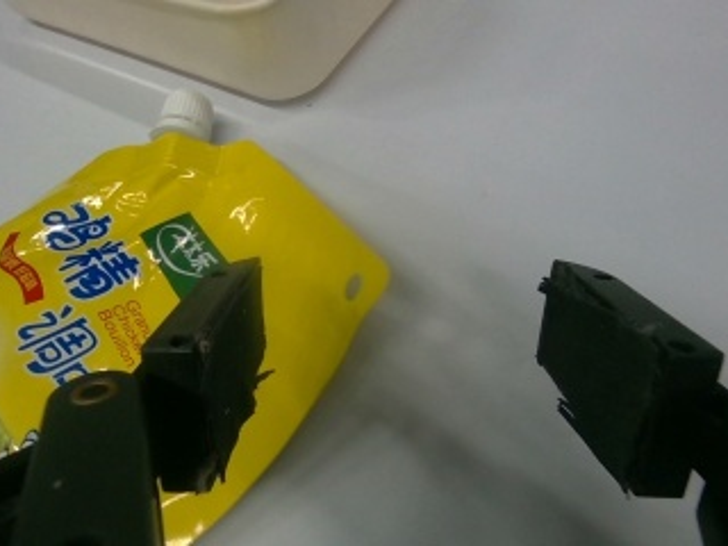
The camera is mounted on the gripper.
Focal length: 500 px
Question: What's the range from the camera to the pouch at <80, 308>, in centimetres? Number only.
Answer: 15.7

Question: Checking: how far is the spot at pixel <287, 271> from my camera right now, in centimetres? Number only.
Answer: 16.1

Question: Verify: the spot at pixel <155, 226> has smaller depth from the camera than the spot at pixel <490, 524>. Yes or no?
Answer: No.

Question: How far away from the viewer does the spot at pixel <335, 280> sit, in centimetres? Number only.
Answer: 15.7

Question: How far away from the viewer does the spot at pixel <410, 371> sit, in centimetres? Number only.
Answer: 15.1

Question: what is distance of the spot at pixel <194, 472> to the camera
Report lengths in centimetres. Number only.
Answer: 7.3

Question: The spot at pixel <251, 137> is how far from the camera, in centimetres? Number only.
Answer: 20.8

